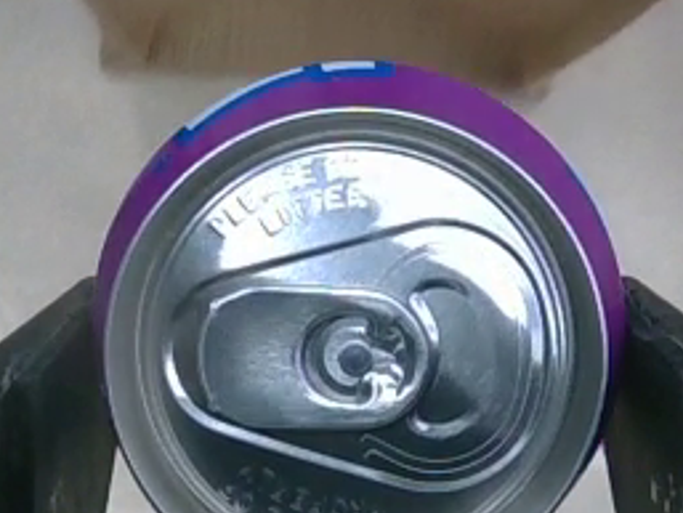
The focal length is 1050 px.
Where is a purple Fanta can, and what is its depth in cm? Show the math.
Location: (362, 299)
Edges: (102, 332), (623, 332)
Span in pixels = 623 - 102 = 521 px
Actual span ~ 5.7 cm
Distance from the camera = focal length * actual span / span in pixels = 1050 * 5.7 / 521 = 11.5 cm
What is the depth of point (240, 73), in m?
0.326
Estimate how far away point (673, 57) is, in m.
0.341
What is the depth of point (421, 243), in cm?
11.2
